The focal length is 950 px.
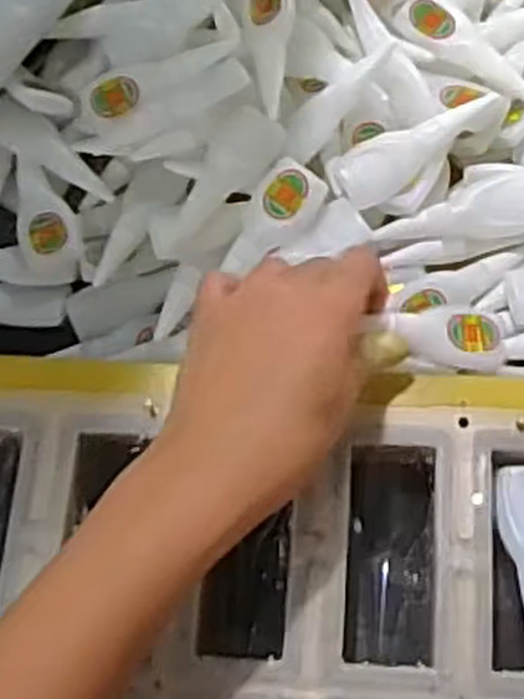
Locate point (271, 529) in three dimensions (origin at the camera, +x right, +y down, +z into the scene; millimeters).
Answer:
(5, 78, 416)

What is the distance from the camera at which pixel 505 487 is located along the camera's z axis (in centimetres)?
41.6

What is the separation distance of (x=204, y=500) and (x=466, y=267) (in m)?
0.198

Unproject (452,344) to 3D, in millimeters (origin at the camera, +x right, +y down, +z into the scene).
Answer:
(87, -2, 428)

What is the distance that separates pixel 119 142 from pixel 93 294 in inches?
3.14

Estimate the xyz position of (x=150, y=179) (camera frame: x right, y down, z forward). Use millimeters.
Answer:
(-58, -90, 505)

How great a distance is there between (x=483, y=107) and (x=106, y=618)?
0.303 m

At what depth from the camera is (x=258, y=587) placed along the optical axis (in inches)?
16.13

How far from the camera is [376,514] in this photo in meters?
0.420

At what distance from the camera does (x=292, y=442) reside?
35.1 centimetres

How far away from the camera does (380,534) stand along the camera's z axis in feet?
1.371

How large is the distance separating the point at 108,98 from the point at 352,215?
0.141 meters

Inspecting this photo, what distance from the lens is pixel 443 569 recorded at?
0.402 meters

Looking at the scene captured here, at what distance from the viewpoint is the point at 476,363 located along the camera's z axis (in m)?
0.432

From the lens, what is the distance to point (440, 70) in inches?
18.74

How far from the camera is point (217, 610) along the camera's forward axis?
407mm

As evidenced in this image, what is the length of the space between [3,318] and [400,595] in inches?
9.55

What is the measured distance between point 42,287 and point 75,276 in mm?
21
